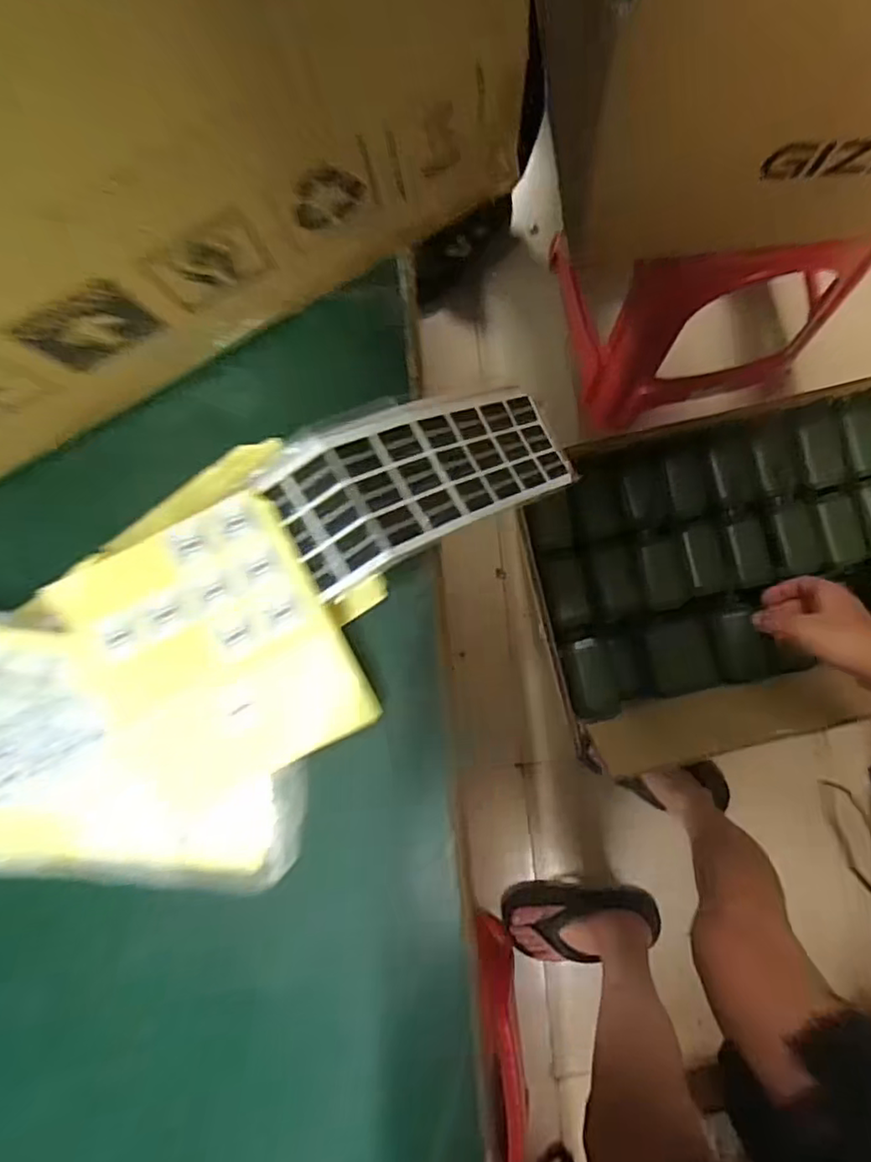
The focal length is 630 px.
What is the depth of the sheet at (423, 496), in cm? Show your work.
Edges: (286, 533), (538, 408)
Physical span ≈ 13.5 cm
Apparent span = √((538 - 286)² + (533 - 408)²) = 281 px
Distance from the camera = focal length · physical span / apparent span = 630 · 13.5 / 281 = 30.3 cm
